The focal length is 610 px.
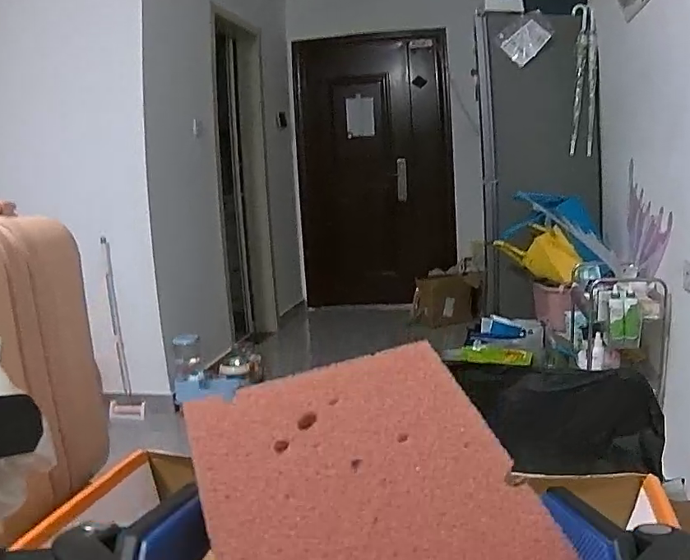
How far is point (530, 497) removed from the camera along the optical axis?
0.111 metres

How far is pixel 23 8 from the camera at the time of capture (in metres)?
2.531

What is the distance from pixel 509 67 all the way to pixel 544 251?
0.904 meters

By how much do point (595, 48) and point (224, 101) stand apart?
7.021 ft

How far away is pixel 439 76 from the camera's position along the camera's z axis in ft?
14.442

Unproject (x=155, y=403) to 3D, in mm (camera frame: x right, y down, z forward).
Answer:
(-898, 565, 2757)

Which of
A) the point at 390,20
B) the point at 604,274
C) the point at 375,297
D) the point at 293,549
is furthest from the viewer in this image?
the point at 375,297

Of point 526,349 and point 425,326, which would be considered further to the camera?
point 425,326

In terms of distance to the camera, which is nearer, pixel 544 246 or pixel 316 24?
pixel 544 246

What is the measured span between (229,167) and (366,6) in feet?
5.931

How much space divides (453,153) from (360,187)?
2.462 feet

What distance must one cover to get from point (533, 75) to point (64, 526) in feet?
9.020

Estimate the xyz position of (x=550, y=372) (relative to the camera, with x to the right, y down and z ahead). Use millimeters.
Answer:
(367, 162, 1044)

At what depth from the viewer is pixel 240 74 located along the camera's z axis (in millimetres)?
3865

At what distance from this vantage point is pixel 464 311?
4031mm

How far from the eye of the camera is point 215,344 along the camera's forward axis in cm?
326.9

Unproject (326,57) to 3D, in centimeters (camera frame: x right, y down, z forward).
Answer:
(-15.9, -172.2, 452.9)

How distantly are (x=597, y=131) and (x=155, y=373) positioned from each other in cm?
232.2

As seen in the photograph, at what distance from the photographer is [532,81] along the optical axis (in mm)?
2621

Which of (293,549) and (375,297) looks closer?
(293,549)

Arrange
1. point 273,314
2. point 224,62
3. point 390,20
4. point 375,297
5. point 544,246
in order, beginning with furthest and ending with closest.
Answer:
1. point 375,297
2. point 390,20
3. point 273,314
4. point 224,62
5. point 544,246

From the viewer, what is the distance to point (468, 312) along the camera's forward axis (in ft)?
13.218

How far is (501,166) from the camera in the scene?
2.708m
